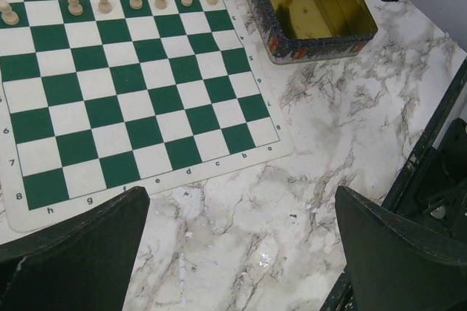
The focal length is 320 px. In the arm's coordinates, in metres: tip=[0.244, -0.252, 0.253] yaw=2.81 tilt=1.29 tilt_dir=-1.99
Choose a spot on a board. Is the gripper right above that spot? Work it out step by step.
Board: at (129, 101)
Going straight down, the gripper lands at: (185, 250)
Error right in the picture ≈ -0.083 m
Error up in the picture ≈ 0.172 m
Picture right, in the arm's axes = (cos(yaw), sin(yaw)) = (cos(2.81), sin(2.81)) = (-0.946, 0.326)
Picture up, in the arm's axes = (-sin(yaw), cos(yaw)) = (-0.326, -0.946)
Move = error right × picture right + error up × picture up = -0.083 × (-0.946, 0.326) + 0.172 × (-0.326, -0.946) = (0.022, -0.190) m
Target = tip + move = (0.244, -0.252) + (0.022, -0.190) = (0.266, -0.442) m
Distance to move = √(0.022² + (-0.190)²) = 0.191 m
Lined up (within 0.02 m)? 0.191 ≥ 0.02, so no
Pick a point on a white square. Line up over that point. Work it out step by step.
White square: at (39, 158)
Going straight down, the gripper lands at: (185, 250)
Error right in the picture ≈ -0.162 m
Error up in the picture ≈ 0.089 m
Picture right, in the arm's axes = (cos(yaw), sin(yaw)) = (cos(2.81), sin(2.81)) = (-0.946, 0.326)
Picture up, in the arm's axes = (-sin(yaw), cos(yaw)) = (-0.326, -0.946)
Move = error right × picture right + error up × picture up = -0.162 × (-0.946, 0.326) + 0.089 × (-0.326, -0.946) = (0.124, -0.137) m
Target = tip + move = (0.244, -0.252) + (0.124, -0.137) = (0.368, -0.389) m
Distance to move = √(0.124² + (-0.137)²) = 0.185 m
Lined up before the move (within 0.02 m)? 0.185 ≥ 0.02, so no
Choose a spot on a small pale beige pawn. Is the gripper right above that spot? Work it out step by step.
Small pale beige pawn: at (9, 15)
Going straight down, the gripper lands at: (185, 250)
Error right in the picture ≈ -0.228 m
Error up in the picture ≈ 0.257 m
Picture right, in the arm's axes = (cos(yaw), sin(yaw)) = (cos(2.81), sin(2.81)) = (-0.946, 0.326)
Picture up, in the arm's axes = (-sin(yaw), cos(yaw)) = (-0.326, -0.946)
Move = error right × picture right + error up × picture up = -0.228 × (-0.946, 0.326) + 0.257 × (-0.326, -0.946) = (0.132, -0.317) m
Target = tip + move = (0.244, -0.252) + (0.132, -0.317) = (0.376, -0.569) m
Distance to move = √(0.132² + (-0.317)²) = 0.343 m
Lined up (within 0.02 m)? 0.343 ≥ 0.02, so no
